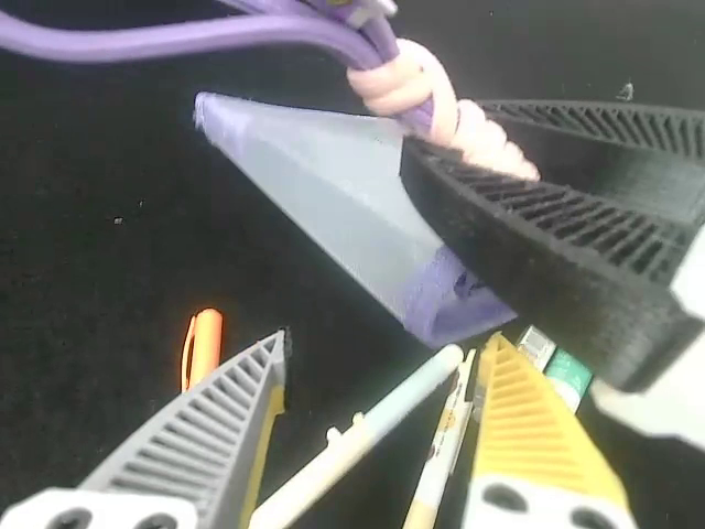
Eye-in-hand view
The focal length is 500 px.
Who is nearer to the camera, the point at (231, 403) or the point at (71, 306)?
Answer: the point at (231, 403)
Who is nearer to the camera, the point at (399, 248) or the point at (313, 429)?
Answer: the point at (399, 248)
Who is nearer to the camera, the point at (441, 280) or the point at (169, 99)?
Answer: the point at (441, 280)
How far off is the point at (167, 344) from whoever took this picture? I need it in cm.
Answer: 25.1 cm
How far off is the point at (313, 429) from the point at (71, 306)? I need it in cm.
Answer: 13.8 cm
